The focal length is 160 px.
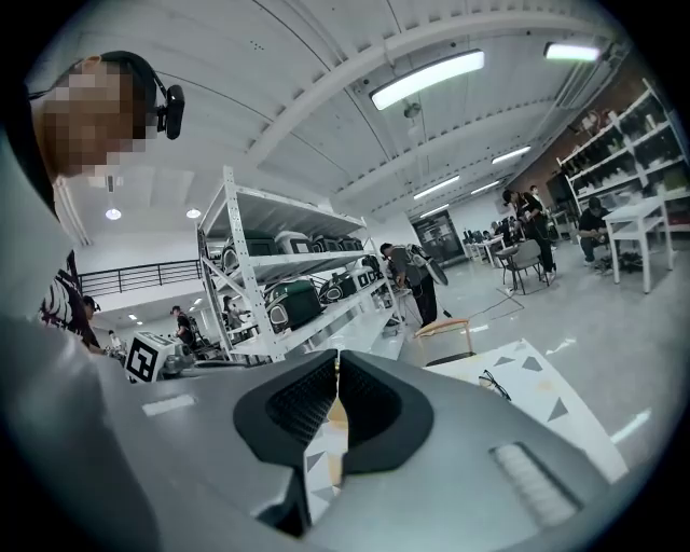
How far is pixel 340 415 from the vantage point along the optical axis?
43.5 centimetres

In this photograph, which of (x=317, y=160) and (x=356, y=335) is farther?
(x=317, y=160)

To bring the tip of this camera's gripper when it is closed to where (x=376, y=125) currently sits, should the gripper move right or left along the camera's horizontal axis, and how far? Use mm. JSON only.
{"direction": "right", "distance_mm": 430}

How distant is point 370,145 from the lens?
2026mm

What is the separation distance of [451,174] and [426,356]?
4.546 m

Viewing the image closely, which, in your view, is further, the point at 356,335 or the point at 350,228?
the point at 350,228

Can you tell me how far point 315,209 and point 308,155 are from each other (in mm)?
1200

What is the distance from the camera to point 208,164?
1160 mm

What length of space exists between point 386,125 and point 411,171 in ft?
5.398

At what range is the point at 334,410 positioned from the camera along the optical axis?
1.504 ft

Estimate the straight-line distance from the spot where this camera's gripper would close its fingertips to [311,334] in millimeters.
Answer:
784

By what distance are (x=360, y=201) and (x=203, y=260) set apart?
3618 mm

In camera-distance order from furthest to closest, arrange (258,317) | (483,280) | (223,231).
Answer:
(483,280) > (223,231) > (258,317)

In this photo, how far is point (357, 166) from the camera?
2.483 meters

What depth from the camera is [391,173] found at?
2679 millimetres

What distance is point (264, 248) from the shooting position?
91.1 centimetres

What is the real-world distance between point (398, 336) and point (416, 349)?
0.984 feet

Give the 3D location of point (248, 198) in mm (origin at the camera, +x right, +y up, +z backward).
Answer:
(-555, 425, -814)

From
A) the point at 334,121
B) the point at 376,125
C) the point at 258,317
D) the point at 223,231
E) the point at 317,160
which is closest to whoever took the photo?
the point at 258,317

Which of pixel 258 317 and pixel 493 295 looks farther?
pixel 493 295

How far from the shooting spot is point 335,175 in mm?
2522

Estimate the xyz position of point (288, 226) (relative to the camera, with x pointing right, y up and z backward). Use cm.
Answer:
(-51.0, 41.3, -140.7)

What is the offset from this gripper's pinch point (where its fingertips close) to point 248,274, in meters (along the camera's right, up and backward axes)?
(-0.413, 0.044, -0.545)

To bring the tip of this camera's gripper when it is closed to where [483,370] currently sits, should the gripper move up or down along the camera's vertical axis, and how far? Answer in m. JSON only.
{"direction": "down", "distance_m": 0.264}

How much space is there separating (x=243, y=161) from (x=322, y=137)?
38.75 inches

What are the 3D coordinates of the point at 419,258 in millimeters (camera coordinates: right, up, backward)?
(1050, 195, -2132)

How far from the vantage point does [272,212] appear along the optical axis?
1.077m
